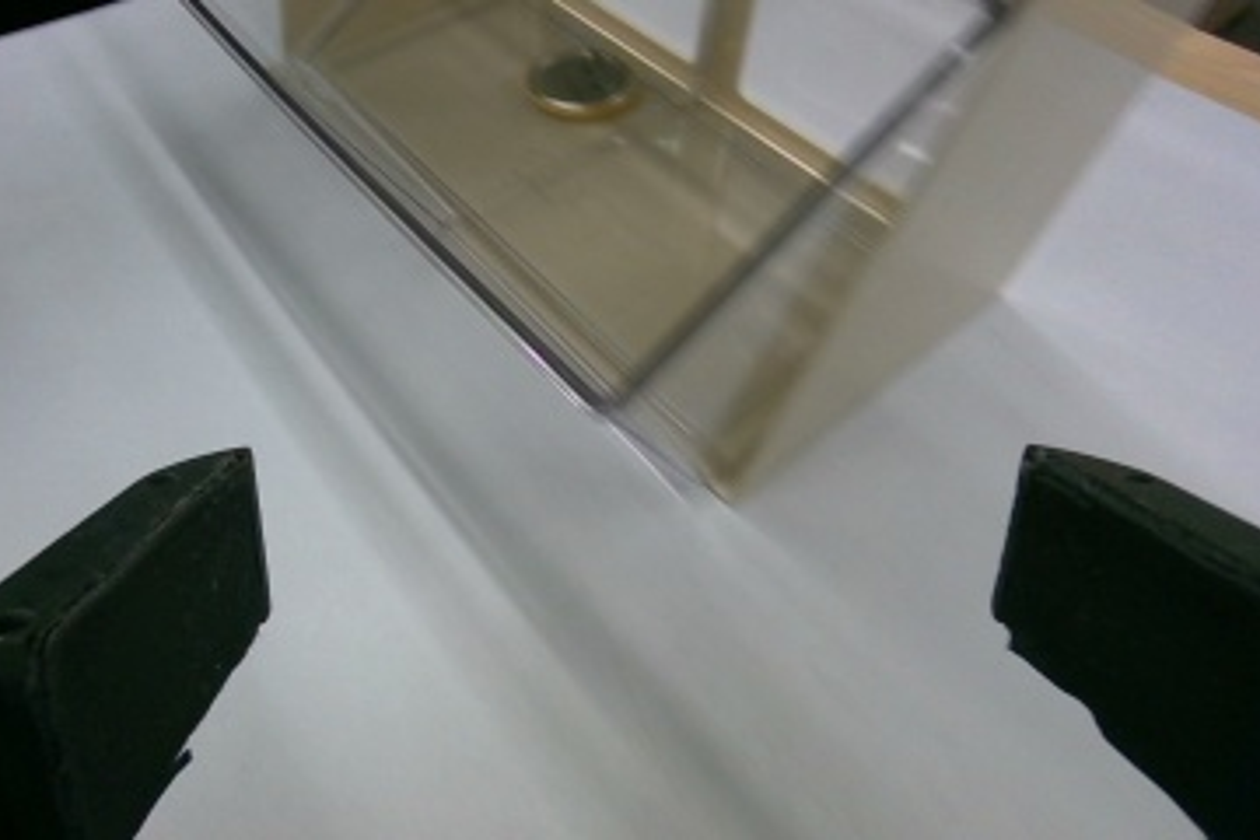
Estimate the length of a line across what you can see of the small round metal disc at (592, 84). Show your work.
Real size ~ 4.1 cm
Opposite edges: (530, 84), (631, 84)
Size in the image = 631 - 530 = 101 px
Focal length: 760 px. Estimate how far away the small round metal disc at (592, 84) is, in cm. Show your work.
Depth = focal length * real size / size in the image = 760 * 4.1 / 101 = 30.9 cm
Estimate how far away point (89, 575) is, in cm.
6.3
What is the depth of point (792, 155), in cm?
28.2
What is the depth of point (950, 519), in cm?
20.3
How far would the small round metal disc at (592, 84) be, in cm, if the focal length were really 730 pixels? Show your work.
Depth = focal length * real size / size in the image = 730 * 4.1 / 101 = 29.6 cm
